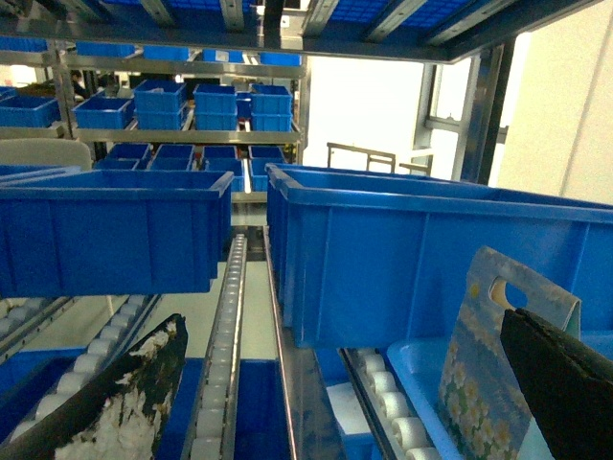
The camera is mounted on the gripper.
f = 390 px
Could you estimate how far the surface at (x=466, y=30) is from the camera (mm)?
851 mm
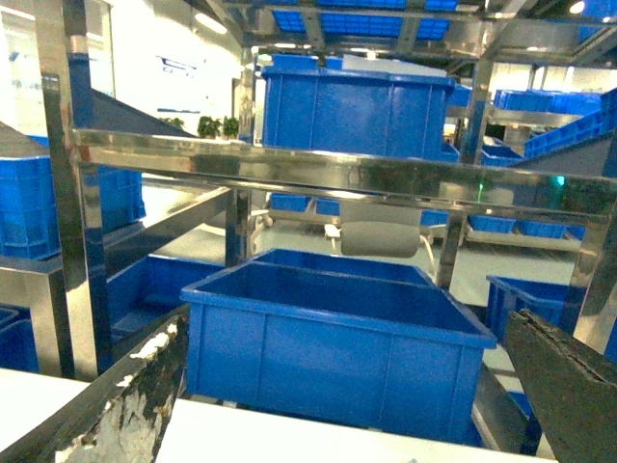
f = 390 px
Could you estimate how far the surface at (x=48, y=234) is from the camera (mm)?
599 mm
